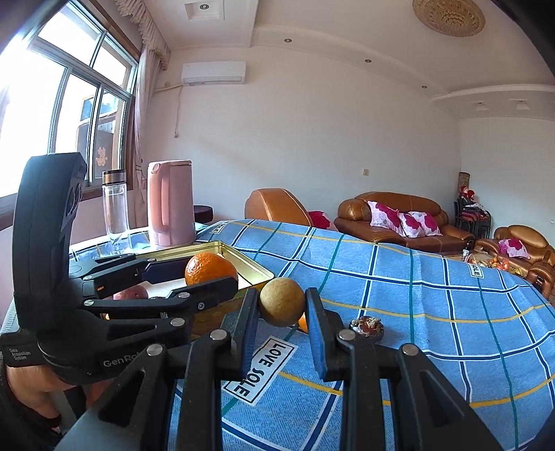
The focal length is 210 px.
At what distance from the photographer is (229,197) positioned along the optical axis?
8.270 ft

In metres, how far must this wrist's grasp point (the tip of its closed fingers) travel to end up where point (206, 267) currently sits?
0.062

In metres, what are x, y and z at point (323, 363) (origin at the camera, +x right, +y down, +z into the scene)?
(0.016, 0.045, 0.067)

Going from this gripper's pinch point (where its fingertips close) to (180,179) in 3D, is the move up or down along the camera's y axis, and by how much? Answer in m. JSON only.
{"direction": "up", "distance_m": 0.184}

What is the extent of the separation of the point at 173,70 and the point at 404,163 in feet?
11.662

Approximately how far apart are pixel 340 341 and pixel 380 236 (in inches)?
85.98

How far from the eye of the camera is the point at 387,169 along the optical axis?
2.746 meters

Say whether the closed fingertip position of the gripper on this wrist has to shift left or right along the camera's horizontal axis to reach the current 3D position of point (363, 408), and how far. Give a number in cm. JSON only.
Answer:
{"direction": "right", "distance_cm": 2.2}

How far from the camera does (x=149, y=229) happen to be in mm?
501

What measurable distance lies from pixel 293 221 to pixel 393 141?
2.474 meters

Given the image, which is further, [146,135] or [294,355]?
[146,135]

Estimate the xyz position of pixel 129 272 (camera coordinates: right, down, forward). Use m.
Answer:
(-0.121, 0.027, 0.139)

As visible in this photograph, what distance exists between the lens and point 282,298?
10.6cm

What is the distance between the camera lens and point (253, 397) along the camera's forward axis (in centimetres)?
15.3

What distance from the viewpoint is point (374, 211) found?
234.1cm

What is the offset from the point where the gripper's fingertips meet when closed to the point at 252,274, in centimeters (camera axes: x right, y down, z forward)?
(-4.6, 2.2, 21.4)

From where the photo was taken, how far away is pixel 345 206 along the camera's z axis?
261.4 centimetres

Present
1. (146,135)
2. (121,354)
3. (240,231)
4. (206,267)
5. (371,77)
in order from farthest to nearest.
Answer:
(371,77)
(146,135)
(240,231)
(206,267)
(121,354)

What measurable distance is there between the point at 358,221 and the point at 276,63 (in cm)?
230.0

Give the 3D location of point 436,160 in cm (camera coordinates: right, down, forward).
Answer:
(275.8, -139.0, 282.7)

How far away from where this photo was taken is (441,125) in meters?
2.669

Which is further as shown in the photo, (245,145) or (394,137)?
(394,137)

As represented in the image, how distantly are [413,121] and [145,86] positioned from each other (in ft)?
12.497

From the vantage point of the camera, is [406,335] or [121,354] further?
[406,335]

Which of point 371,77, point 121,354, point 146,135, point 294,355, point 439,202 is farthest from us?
point 439,202

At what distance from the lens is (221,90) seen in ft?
6.812

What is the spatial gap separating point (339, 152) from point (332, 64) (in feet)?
4.408
